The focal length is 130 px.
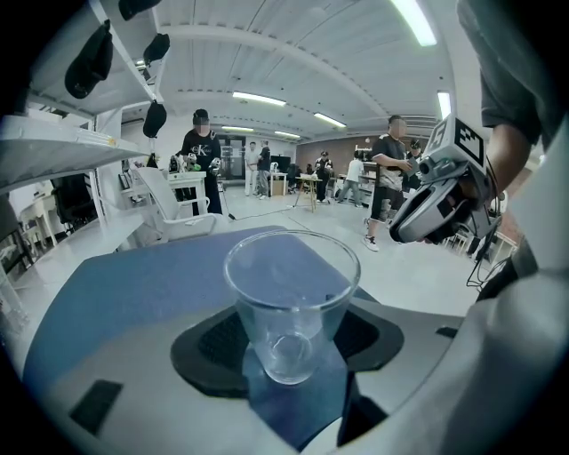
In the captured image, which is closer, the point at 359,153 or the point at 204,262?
the point at 204,262

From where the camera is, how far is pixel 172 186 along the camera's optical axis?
3.134ft

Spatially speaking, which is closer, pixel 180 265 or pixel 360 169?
pixel 180 265

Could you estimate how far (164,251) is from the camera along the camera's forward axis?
244 millimetres

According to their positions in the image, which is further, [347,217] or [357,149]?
[357,149]

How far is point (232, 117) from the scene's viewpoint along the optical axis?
141.41 inches

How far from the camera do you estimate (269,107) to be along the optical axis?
10.055ft

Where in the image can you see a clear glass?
(292,301)

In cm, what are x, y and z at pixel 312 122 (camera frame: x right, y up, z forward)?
(88.5, 377.2, 388.3)

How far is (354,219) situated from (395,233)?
2.92 m

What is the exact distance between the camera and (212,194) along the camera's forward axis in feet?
5.19

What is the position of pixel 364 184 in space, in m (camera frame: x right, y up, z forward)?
(2.406, 1.412, 3.679)

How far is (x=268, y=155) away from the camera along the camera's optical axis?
3299 millimetres

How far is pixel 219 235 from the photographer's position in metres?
0.33

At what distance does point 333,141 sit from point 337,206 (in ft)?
9.31

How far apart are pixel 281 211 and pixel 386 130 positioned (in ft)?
14.57

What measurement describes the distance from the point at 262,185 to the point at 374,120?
153.67 inches

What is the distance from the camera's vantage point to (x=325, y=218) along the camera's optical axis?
8.748 ft
